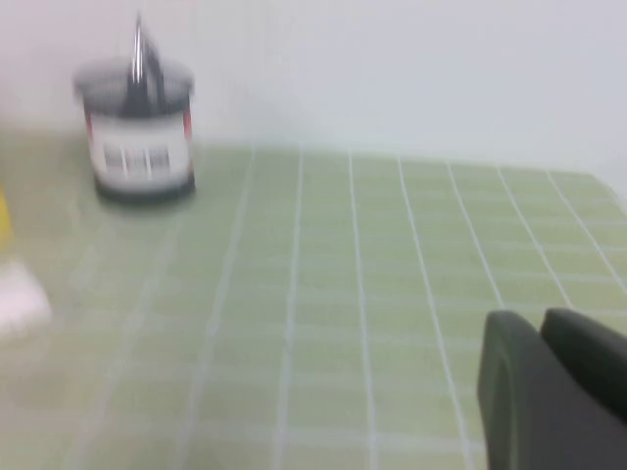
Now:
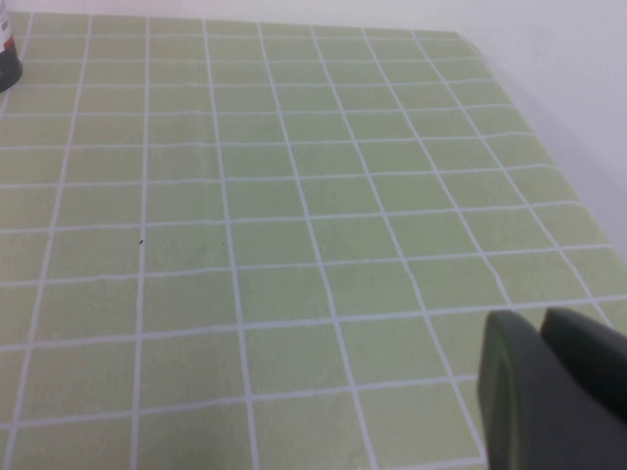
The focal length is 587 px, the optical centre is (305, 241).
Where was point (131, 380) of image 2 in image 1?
[269, 453]
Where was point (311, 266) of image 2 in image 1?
[442, 374]
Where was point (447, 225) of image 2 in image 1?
hidden
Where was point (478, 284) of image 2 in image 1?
hidden
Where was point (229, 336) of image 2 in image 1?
[360, 429]
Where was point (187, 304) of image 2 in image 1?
[323, 389]
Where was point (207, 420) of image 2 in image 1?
out of view
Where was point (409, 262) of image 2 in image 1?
hidden
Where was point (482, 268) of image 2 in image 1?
hidden
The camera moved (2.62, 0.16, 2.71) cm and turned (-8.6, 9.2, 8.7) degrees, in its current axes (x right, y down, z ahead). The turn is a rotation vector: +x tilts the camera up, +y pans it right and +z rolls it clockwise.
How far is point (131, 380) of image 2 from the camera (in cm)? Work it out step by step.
Match in image 1: (269, 453)
Lens distortion: small
Corrected for the turn = (269, 453) rotated by (8.6, -9.2, -8.7) degrees = (202, 371)
Parallax in x = 202 − 131 = 71 px
Pixels from centre = 202 − 305 = -103 px
Depth = (focal length × move right − pixels from centre × move ahead) / parallax = (587 × 2.62 − (-103) × 2.71) / 71 = (1537.94 − (-279.13)) / 71 = 1817.07 / 71 = 25.6 cm
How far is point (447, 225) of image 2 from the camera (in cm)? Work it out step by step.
Match in image 1: hidden, so can't triangulate
Depth by eye ≈ 36.7 cm
